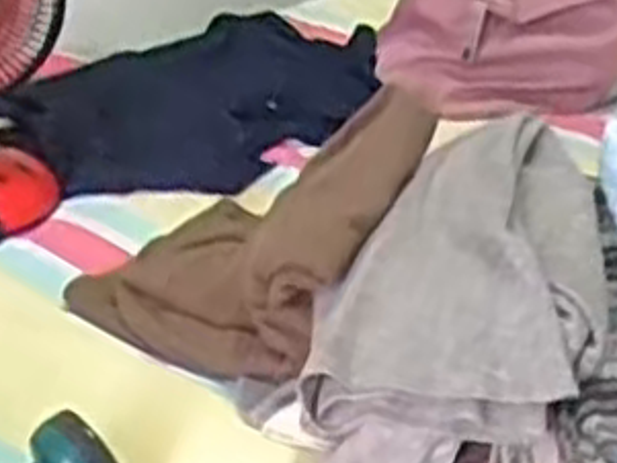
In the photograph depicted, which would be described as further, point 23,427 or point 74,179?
point 74,179

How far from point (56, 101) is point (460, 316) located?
26.19 inches

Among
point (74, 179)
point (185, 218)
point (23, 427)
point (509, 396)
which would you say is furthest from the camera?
point (74, 179)

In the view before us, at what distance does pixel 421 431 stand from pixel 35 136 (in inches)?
26.32

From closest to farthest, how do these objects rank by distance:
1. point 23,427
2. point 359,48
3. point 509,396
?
point 509,396, point 23,427, point 359,48

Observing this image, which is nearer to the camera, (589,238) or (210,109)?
(589,238)

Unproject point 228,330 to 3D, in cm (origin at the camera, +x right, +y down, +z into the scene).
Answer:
(-6.1, 7.7, 98.2)

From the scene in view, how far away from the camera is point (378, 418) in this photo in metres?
0.807

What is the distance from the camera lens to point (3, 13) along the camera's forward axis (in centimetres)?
116.2

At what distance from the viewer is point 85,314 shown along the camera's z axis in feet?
3.362

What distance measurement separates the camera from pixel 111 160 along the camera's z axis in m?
1.335

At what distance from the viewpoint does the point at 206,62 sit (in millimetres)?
1448

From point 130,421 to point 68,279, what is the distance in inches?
8.94

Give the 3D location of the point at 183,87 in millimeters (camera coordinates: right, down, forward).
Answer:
(-136, -157, 1397)

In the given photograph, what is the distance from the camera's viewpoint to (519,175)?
919 millimetres

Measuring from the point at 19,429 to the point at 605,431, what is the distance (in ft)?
1.350

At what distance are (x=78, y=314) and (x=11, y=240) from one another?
14.3 centimetres

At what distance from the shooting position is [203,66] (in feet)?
4.716

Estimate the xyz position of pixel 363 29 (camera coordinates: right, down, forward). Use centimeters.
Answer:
(6.6, -23.8, 150.5)

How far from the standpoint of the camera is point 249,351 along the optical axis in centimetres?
94.9

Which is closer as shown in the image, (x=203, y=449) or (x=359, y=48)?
(x=203, y=449)

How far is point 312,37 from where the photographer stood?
153.5 centimetres

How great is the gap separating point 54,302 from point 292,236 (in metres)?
0.256
